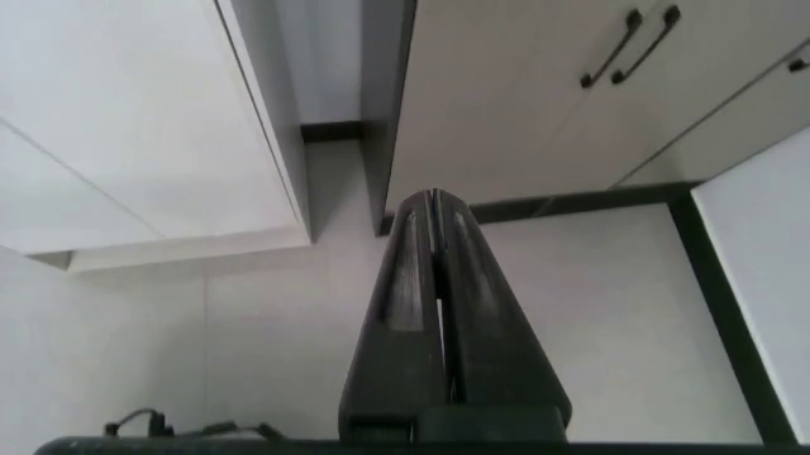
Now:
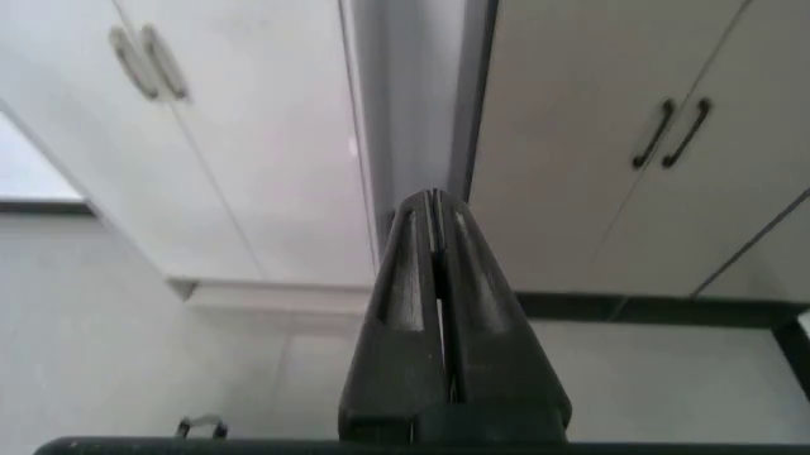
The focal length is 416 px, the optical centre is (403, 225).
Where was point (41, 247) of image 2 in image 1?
out of view
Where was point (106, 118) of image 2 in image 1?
out of view
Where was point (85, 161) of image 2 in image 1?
out of view
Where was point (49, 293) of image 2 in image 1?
out of view
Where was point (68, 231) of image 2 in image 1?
out of view
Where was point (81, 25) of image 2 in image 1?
out of view
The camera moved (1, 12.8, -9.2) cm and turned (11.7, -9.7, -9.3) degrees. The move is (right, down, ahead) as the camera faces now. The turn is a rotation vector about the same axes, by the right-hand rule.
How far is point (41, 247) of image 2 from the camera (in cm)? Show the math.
Match in image 1: out of view, so can't triangulate
Depth ≈ 113.4 cm
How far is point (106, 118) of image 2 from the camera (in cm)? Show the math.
Match in image 1: out of view, so can't triangulate
Depth ≈ 70.4 cm
